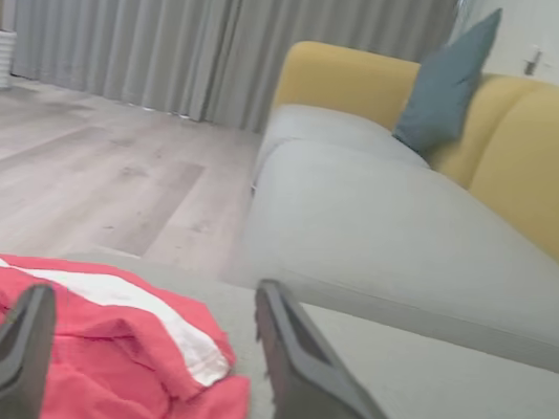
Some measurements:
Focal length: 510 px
Q: dist the garment at (131, 378) to point (135, 137)?
A: Looks like 8.6 feet.
Q: Is the camera more than 0.4 feet away from the garment at (131, 378)?
A: yep
Q: Tell me if point (135, 137) is beyond 20 feet from the camera.
A: nope
Q: Estimate, in the real 3D scene, the distance from point (521, 155) to point (528, 196).
A: They're about 0.5 feet apart.
